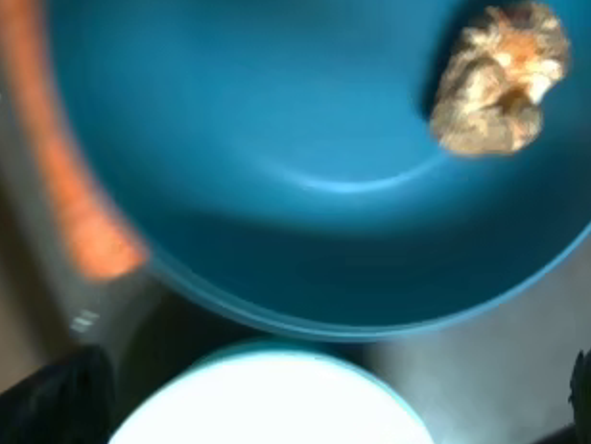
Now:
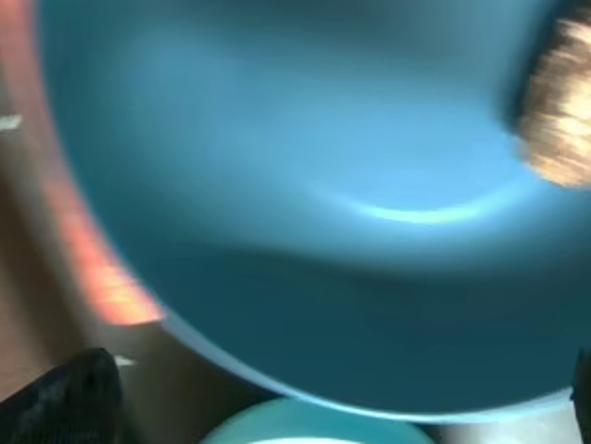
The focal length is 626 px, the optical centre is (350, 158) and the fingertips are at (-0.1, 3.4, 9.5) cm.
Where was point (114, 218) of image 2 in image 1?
[110, 179]
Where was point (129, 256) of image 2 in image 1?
[120, 206]
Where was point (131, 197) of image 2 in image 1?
[120, 164]
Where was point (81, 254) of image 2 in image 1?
[65, 215]
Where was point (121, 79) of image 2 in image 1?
[112, 56]
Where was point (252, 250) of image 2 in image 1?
[214, 214]
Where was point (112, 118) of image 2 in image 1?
[103, 94]
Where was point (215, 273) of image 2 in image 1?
[188, 227]
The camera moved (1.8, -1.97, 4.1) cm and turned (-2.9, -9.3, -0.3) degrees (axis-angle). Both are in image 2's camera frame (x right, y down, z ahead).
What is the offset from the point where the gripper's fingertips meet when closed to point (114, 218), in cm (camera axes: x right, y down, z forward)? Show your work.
Match in image 1: (110, 179)
Lens distortion: small
Corrected for the turn = (110, 179) rotated by (2.9, 9.3, 0.3) degrees = (221, 146)
Shift in x = 221 − 114 = 107 px
Pixels from centre = 221 − 350 = -129 px
Depth = (focal length × move right − pixels from centre × move ahead) ÷ shift = (626 × 1.8 − (-129) × 4.1) ÷ 107 = (1126.8 − (-528.9)) ÷ 107 = 1655.7 ÷ 107 = 15.5 cm
Right of the camera = (x − centre x) × depth ÷ focal length = (114 − 350) × 15.5 ÷ 626 = -5.8 cm
Down from the camera = (y − centre y) × depth ÷ focal length = (218 − 158) × 15.5 ÷ 626 = 1.5 cm
Offset = (right, down, depth) − fingertips = (-5.8, 1.5, 15.5) − (-0.1, 3.4, 9.5) = (-5.7, -1.9, 6.0) cm
Would closing now pinch that exact spot? no
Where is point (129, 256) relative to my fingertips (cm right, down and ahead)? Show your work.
Match in image 1: (120, 206)
Lens distortion: small
Corrected for the turn = (120, 206) rotated by (2.9, 9.3, 0.3) degrees = (230, 172)
Shift in x = 230 − 129 = 101 px
Pixels from centre = 230 − 350 = -120 px
Depth = (focal length × move right − pixels from centre × move ahead) ÷ shift = (626 × 1.8 − (-120) × 4.1) ÷ 101 = (1126.8 − (-492)) ÷ 101 = 1618.8 ÷ 101 = 16.0 cm
Right of the camera = (x − centre x) × depth ÷ focal length = (129 − 350) × 16.0 ÷ 626 = -5.6 cm
Down from the camera = (y − centre y) × depth ÷ focal length = (256 − 158) × 16.0 ÷ 626 = 2.5 cm
Offset = (right, down, depth) − fingertips = (-5.6, 2.5, 16.0) − (-0.1, 3.4, 9.5) = (-5.5, -0.9, 6.5) cm
Would closing now pinch that exact spot? no
